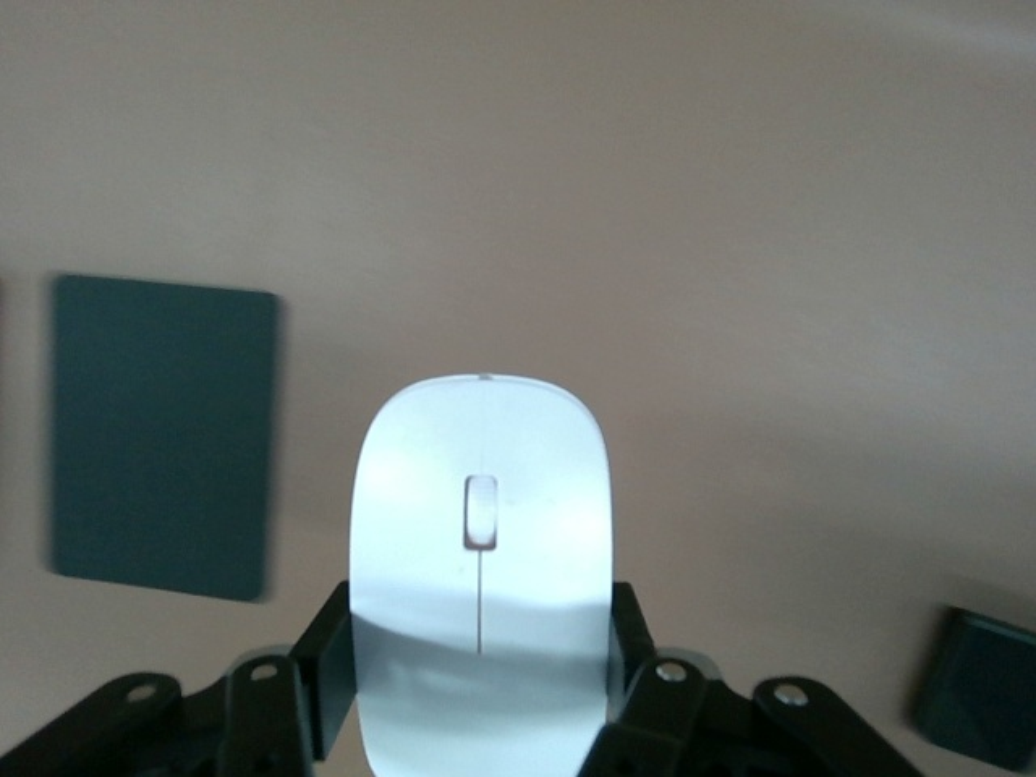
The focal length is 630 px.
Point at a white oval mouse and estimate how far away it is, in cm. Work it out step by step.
Pixel: (479, 541)
Endpoints: (350, 576), (611, 576)
Size in the image = 611 − 350 = 261 px
Actual size ≈ 5.5 cm
Distance from the camera = focal length × actual size ÷ size in the image = 630 × 5.5 ÷ 261 = 13.3 cm
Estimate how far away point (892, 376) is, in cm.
37.1
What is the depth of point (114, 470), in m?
0.419
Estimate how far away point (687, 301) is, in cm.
37.7
